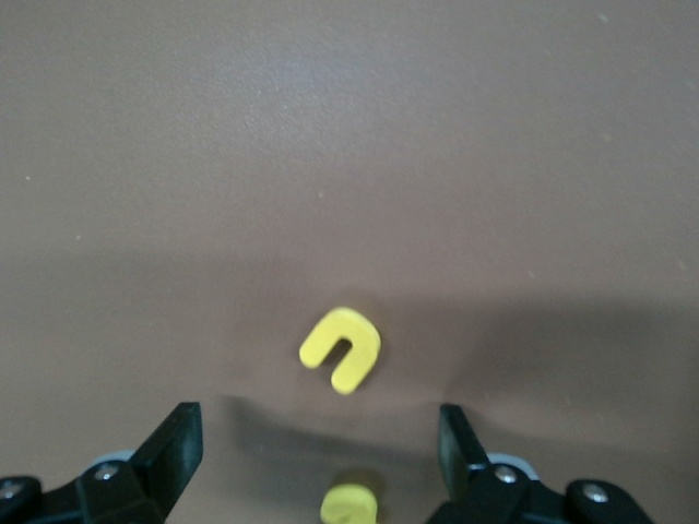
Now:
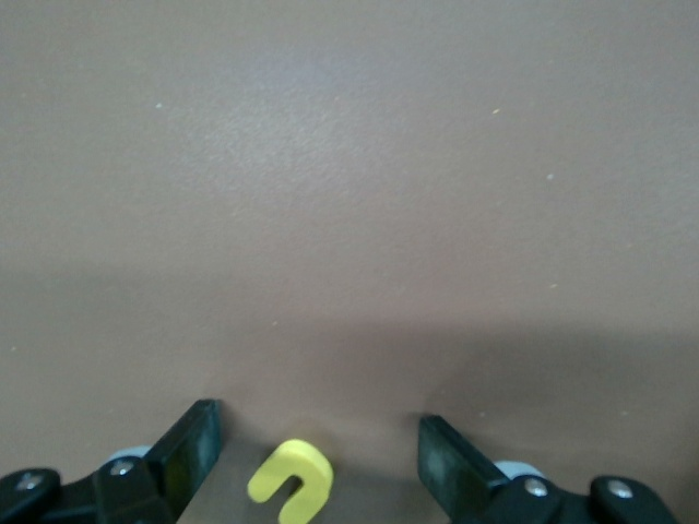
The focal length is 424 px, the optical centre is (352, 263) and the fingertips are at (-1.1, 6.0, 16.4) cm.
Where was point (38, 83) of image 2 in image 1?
out of view
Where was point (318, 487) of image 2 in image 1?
[366, 348]
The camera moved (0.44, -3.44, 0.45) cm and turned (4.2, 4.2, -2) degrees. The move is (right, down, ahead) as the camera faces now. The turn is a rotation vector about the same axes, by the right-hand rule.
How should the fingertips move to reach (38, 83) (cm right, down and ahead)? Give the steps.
Same point in image 1: out of view, so can't triangulate
Estimated depth ≈ 15.3 cm
Right of the camera ≈ -11.5 cm
Down from the camera ≈ -6.6 cm
From the fingertips = (right, down, depth) − fingertips = (-11.5, -6.6, 15.3) − (-1.1, 6.0, 16.4) = (-10.4, -12.6, -1.1) cm
Between the fingers? no
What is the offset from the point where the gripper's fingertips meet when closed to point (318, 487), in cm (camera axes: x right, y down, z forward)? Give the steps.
Same point in image 1: (366, 348)
Lens distortion: small
Corrected for the turn = (366, 348) rotated by (-4.2, -4.2, 2) degrees = (331, 381)
Shift in y = 381 − 487 = -106 px
Pixels from centre = 381 − 263 = 118 px
Depth = (focal length × move down − pixels from centre × move ahead) / shift = (424 × (-3.44) − 118 × 0.45) / (-106) = (-1458.56 − 53.1) / (-106) = -1511.66 / (-106) = 14.3 cm
Right of the camera = (x − centre x) × depth / focal length = (318 − 352) × 14.3 / 424 = -1.1 cm
Down from the camera = (y − centre y) × depth / focal length = (487 − 263) × 14.3 / 424 = 7.6 cm
From the fingertips = (right, down, depth) − fingertips = (-1.1, 7.6, 14.3) − (-1.1, 6.0, 16.4) = (0.0, 1.6, -2.1) cm
Between the fingers? maybe
